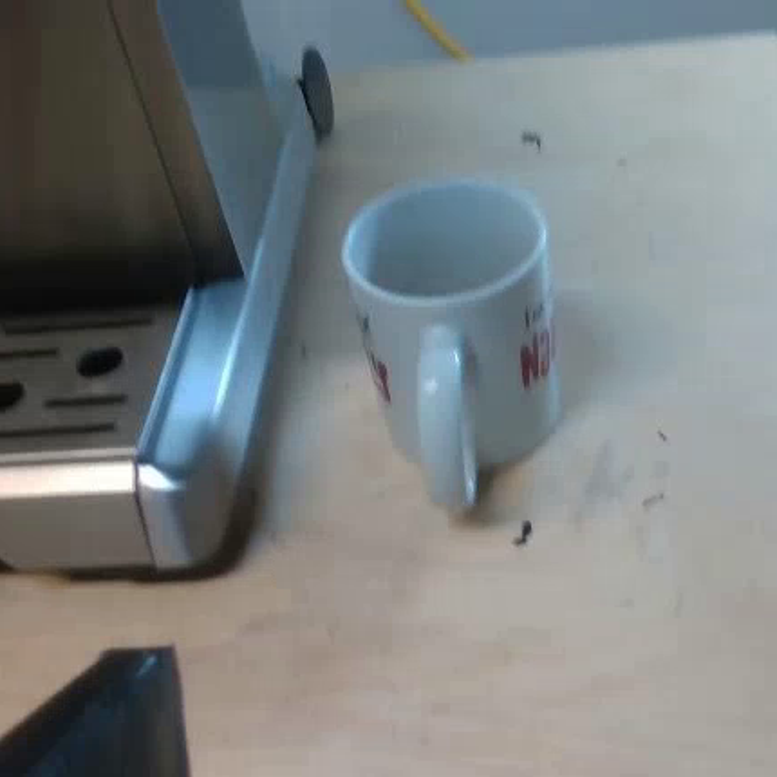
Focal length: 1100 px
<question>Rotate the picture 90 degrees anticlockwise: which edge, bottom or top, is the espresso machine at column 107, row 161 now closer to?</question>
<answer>bottom</answer>
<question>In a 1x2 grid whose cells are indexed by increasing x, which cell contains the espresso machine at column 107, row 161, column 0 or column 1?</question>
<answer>column 0</answer>
